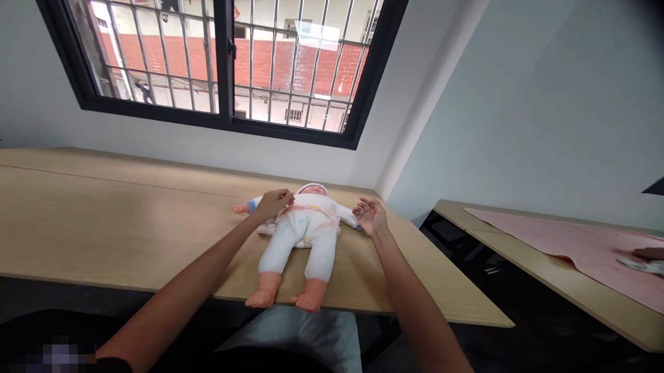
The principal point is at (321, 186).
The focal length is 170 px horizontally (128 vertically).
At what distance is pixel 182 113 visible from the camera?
824 mm

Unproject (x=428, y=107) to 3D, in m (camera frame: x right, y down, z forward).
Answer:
(0.436, -0.424, 0.671)

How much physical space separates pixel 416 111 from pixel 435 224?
894 millimetres

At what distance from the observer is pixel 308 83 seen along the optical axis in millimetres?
3679

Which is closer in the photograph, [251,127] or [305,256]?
[305,256]

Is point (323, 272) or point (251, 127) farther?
point (251, 127)

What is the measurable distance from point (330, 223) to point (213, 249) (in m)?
0.24

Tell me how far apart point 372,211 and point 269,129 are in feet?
2.52

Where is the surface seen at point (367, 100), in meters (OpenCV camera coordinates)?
(0.220, -0.533, 0.781)

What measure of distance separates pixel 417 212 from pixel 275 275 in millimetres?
853

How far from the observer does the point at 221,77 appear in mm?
773

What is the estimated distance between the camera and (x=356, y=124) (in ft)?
2.77

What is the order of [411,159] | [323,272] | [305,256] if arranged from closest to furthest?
1. [323,272]
2. [305,256]
3. [411,159]

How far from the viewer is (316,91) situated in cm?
414.8

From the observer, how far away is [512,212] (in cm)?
109.7

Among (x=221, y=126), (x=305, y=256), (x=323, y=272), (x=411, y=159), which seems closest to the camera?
(x=323, y=272)

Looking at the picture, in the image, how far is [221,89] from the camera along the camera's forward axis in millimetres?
800

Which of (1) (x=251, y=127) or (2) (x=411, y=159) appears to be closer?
(2) (x=411, y=159)

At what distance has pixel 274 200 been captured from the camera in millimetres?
383

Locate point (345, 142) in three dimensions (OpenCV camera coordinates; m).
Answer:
(0.131, -0.312, 0.891)

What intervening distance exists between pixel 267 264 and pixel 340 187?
0.76 metres

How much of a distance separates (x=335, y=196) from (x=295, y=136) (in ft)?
1.57

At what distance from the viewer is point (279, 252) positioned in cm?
32.5
